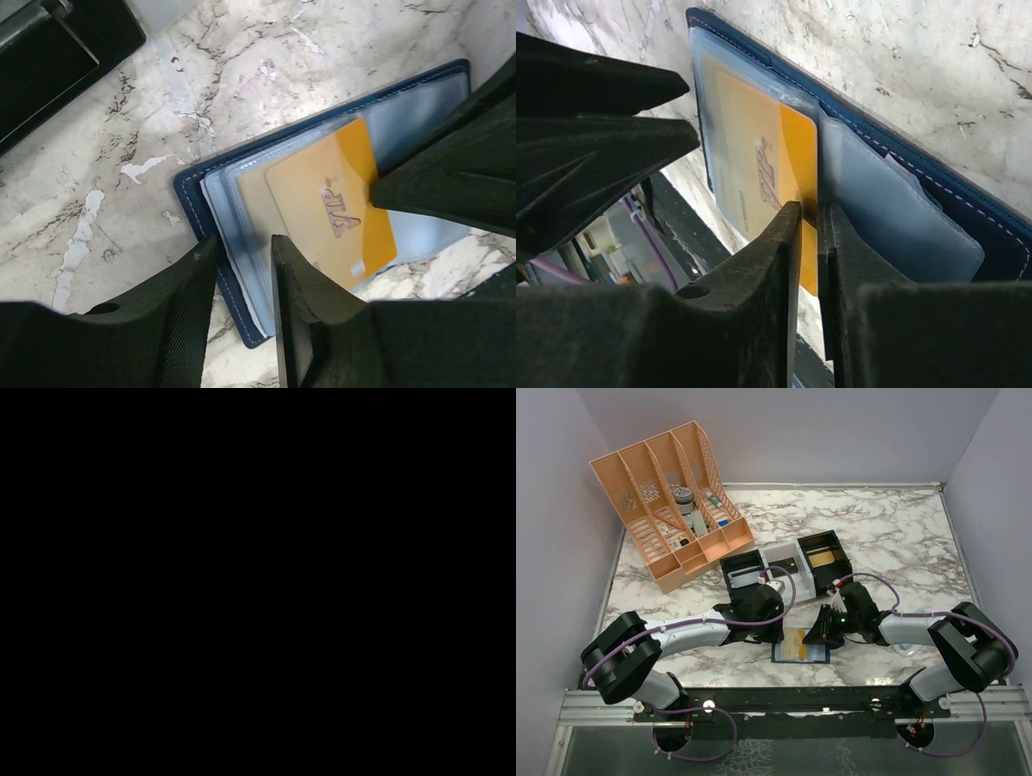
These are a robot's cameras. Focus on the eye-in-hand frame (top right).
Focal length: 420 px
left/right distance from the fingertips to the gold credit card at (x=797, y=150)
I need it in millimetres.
left by 5
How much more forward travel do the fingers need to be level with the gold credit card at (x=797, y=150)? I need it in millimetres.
12
